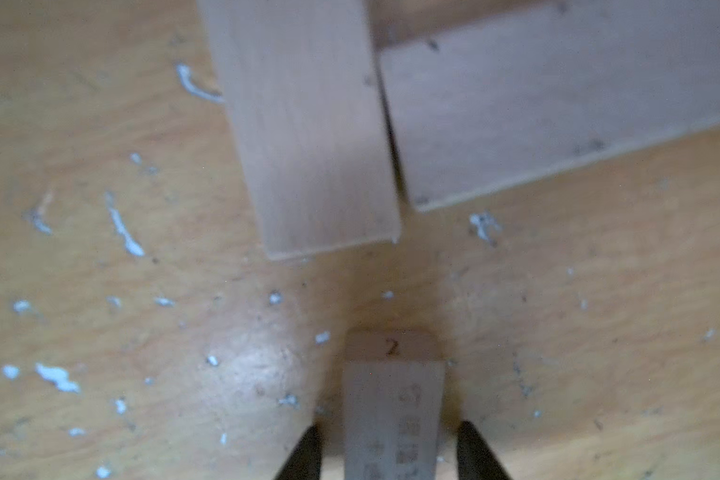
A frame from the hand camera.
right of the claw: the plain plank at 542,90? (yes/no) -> yes
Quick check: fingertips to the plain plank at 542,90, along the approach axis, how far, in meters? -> The approach depth from the fingertips to the plain plank at 542,90 is about 0.005 meters.
